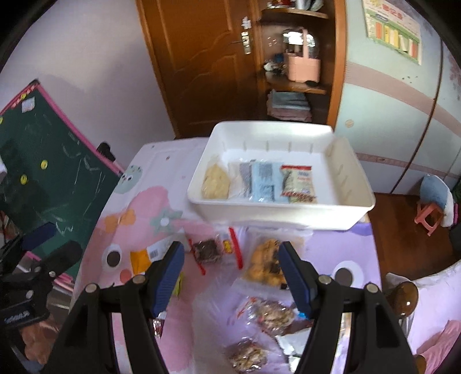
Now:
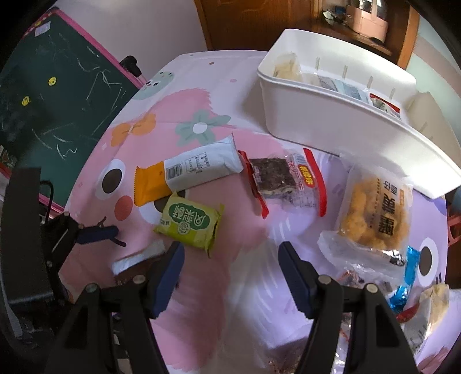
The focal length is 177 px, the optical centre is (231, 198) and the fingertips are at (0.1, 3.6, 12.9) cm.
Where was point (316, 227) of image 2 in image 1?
[235, 276]
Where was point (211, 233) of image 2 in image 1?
[177, 286]
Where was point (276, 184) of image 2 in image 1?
[209, 256]
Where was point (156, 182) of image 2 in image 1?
[144, 261]
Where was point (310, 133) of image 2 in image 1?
[229, 219]
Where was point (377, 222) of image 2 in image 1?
[269, 268]
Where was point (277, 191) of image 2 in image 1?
[209, 259]
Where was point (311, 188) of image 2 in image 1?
[230, 254]
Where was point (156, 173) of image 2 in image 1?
[143, 256]
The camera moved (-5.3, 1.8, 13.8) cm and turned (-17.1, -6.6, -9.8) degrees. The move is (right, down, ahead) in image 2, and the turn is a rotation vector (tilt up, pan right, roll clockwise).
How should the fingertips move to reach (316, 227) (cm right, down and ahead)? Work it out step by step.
Match in image 1: (235, 276)
Lens distortion: too large to triangulate
Depth ≈ 15.6 cm
Right of the camera ≈ 8.4 cm
Down from the camera ≈ 2.9 cm
From the fingertips = (right, down, depth) - fingertips = (8.4, 2.9, 15.6) - (0.1, 3.6, 12.9) = (8.3, -0.7, 2.7) cm
Between the fingers? no
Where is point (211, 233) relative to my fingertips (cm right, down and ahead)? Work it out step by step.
Match in image 1: (177, 286)
Lens distortion: too large to triangulate
Depth ≈ 15.1 cm
Right of the camera = (x - centre x) · depth / focal length = (211 - 231) · 15.1 / 177 = -1.7 cm
Down from the camera = (y - centre y) · depth / focal length = (233 - 198) · 15.1 / 177 = 3.0 cm
From the fingertips = (right, down, depth) - fingertips = (-1.7, 3.0, 15.1) - (0.1, 3.6, 12.9) = (-1.8, -0.6, 2.2) cm
Between the fingers? no
